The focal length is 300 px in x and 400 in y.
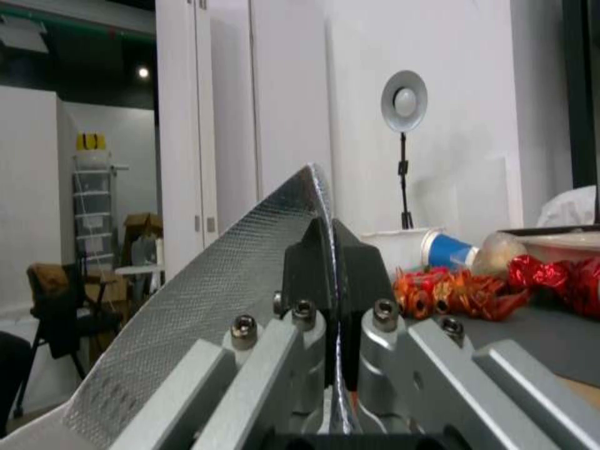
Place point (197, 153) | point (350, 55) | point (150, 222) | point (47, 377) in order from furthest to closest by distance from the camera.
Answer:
point (150, 222) → point (47, 377) → point (350, 55) → point (197, 153)

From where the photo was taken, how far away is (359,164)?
1.434m

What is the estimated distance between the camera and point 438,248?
0.670 meters

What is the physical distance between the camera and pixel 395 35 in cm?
120.4

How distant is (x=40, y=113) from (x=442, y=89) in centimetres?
380.0

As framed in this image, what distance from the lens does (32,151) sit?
3023mm

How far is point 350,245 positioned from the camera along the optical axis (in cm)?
12.5

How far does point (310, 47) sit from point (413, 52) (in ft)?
1.914

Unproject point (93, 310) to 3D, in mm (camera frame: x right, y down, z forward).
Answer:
(-1804, 543, 2611)

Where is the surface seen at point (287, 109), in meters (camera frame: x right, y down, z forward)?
(-0.071, -0.423, 1.461)

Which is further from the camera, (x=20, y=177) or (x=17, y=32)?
(x=17, y=32)

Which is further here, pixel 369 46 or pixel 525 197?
pixel 369 46

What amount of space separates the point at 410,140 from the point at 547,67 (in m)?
0.423

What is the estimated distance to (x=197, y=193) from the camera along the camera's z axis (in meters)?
1.161

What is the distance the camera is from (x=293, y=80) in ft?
4.874

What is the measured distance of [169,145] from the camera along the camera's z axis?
1.387 meters

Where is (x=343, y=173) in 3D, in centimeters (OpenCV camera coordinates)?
(21.0, -20.4, 155.0)

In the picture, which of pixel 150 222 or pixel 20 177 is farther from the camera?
pixel 150 222

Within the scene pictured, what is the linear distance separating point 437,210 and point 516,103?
33.8 centimetres

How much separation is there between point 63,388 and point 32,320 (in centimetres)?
47.0

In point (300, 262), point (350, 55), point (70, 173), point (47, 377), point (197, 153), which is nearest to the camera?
point (300, 262)

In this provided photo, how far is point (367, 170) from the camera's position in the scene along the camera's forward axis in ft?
4.536

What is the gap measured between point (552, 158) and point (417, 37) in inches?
21.04
